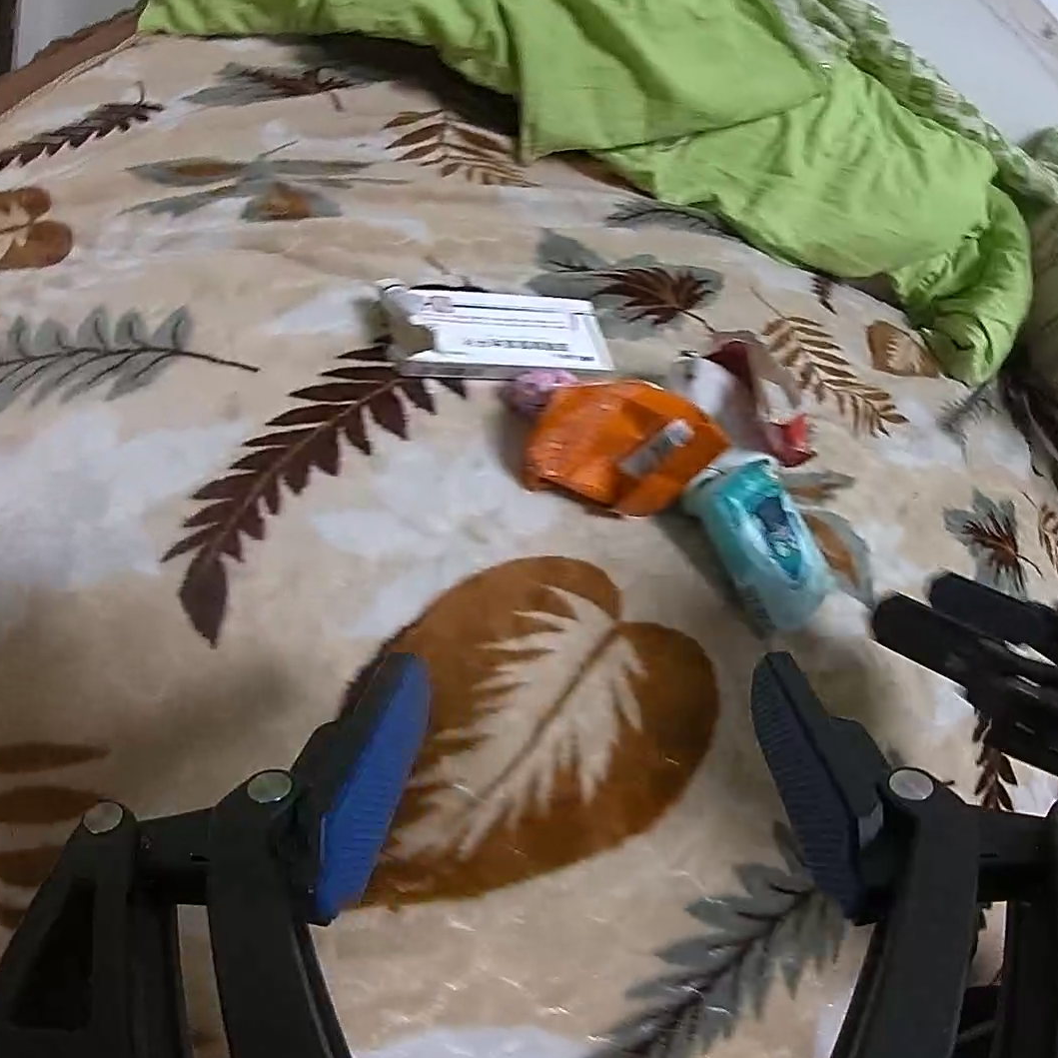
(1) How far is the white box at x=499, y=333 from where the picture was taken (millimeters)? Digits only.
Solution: 289
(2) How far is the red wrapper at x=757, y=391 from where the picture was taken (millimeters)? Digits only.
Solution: 286
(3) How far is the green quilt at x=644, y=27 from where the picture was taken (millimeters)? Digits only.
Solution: 411
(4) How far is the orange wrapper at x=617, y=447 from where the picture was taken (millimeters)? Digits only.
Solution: 249
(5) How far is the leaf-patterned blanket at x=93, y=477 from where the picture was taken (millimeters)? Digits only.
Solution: 167
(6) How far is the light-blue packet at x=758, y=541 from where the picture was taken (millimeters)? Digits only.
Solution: 262
